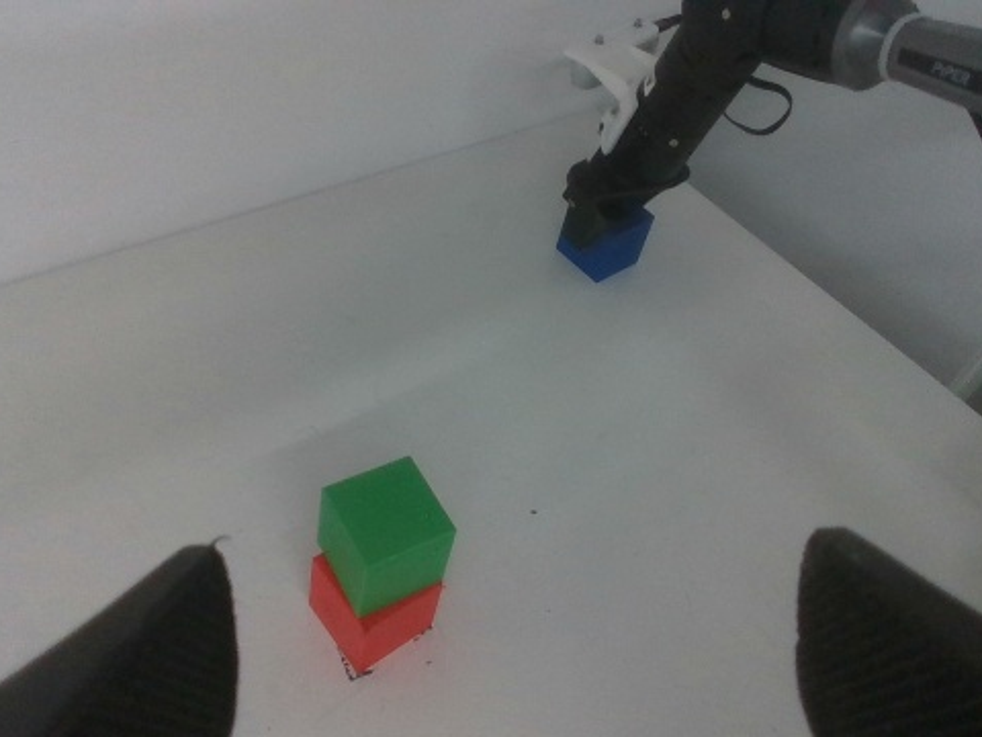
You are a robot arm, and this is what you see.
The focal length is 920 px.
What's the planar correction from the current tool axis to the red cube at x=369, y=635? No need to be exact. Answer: 6cm to the left and 22cm down
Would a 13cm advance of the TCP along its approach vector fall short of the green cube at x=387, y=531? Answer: yes
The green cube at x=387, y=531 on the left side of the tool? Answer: yes
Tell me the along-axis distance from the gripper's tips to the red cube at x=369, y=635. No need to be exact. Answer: approximately 28cm
